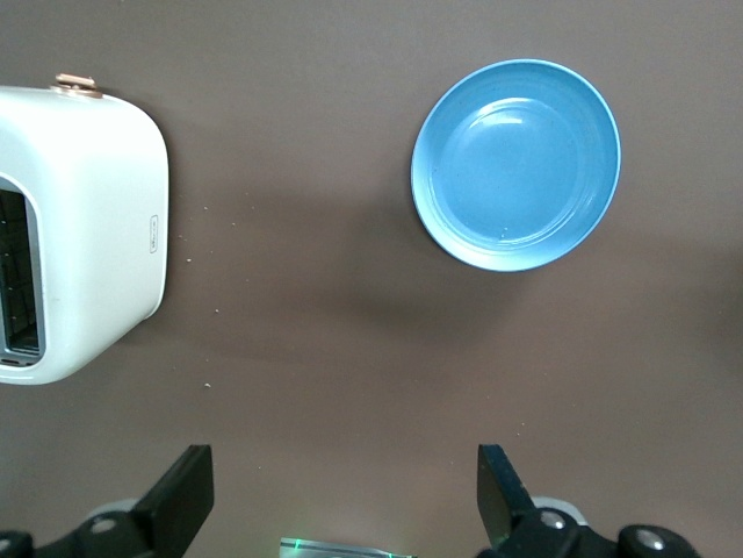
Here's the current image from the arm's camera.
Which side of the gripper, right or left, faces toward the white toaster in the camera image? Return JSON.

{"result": "left"}

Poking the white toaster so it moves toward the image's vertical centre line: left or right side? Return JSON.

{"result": "left"}

